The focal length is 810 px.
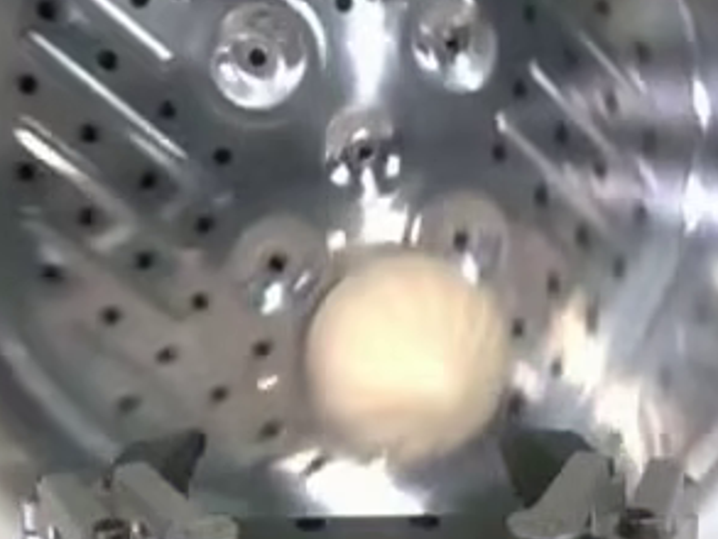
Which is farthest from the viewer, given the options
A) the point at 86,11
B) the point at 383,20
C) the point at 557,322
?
the point at 557,322

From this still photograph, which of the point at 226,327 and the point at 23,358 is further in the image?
the point at 226,327

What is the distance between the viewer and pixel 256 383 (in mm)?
299

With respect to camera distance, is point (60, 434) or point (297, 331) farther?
point (297, 331)

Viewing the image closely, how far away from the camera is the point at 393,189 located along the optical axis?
0.973 feet

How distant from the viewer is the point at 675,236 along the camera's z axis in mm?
325

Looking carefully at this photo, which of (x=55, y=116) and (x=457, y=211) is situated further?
(x=457, y=211)

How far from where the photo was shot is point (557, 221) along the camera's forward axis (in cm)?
31.6

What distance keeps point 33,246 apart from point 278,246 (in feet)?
0.274

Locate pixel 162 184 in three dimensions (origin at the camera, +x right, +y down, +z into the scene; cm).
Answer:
(-6.8, -2.9, 27.6)

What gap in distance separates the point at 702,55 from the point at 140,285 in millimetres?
224

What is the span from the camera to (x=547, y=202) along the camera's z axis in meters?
0.314

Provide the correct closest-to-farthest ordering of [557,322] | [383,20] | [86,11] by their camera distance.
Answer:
[86,11] < [383,20] < [557,322]

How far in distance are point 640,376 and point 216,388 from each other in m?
0.162

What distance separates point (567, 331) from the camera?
0.323m

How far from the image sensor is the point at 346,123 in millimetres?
288

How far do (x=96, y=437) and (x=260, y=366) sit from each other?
63mm

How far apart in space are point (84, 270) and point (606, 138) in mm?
201

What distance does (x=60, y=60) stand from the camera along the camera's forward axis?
259mm

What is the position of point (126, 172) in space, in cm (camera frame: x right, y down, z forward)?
(-7.9, -3.3, 27.2)

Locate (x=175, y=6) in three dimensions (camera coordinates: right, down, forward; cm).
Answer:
(-6.1, -8.7, 26.6)

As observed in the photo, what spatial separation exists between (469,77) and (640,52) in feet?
0.231

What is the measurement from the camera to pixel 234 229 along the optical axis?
285mm
